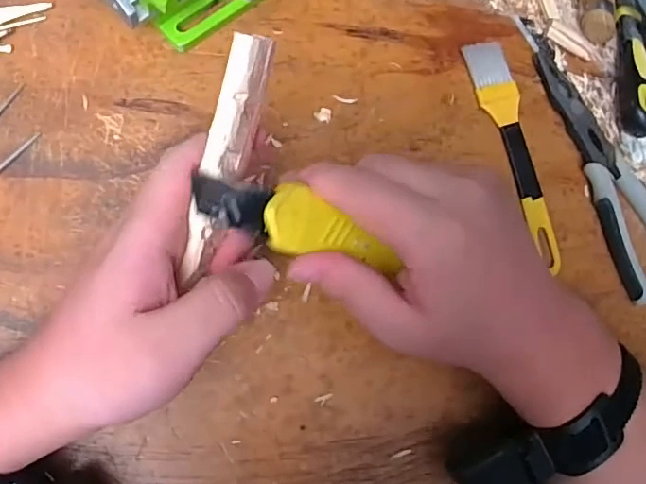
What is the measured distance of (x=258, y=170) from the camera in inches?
12.95

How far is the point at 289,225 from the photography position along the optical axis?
0.244 m

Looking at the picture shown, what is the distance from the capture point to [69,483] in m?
0.252

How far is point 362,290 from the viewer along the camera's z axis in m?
0.252

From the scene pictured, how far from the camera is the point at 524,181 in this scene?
0.358 meters

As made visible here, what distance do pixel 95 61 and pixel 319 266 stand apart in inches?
7.85

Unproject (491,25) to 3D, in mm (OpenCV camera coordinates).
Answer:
(128, -140, 384)

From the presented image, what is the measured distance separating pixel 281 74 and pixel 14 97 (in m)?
0.168

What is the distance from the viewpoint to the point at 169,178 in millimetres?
230

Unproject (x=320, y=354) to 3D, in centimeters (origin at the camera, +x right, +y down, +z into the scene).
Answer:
(0.1, 6.1, 31.7)

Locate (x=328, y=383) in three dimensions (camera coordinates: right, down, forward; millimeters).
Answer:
(7, 76, 315)

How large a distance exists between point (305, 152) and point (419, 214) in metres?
0.119

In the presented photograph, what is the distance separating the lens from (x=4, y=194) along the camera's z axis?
0.299 m

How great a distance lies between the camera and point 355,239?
0.264 m

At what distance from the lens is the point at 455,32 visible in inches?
14.88
